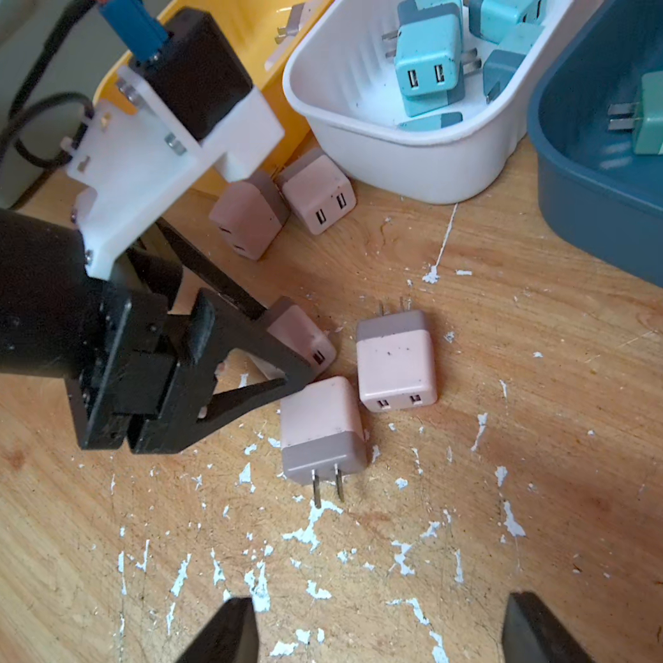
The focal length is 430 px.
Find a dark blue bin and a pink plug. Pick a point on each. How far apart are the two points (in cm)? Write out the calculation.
Dark blue bin: pixel (611, 200), depth ≈ 19.9 cm
Pink plug: pixel (249, 214), depth ≈ 29.5 cm
Offset across the image ≈ 19.8 cm
Depth offset = 29.5 − 19.9 = 9.6 cm
Straight-line distance = √(offset across the image² + depth offset²) = √(19.8² + 9.6²) = 22.0 cm
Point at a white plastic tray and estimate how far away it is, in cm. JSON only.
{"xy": [339, 81], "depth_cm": 33.2}
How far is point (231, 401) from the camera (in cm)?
20.3
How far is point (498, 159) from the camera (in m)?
0.270
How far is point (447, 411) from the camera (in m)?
0.240
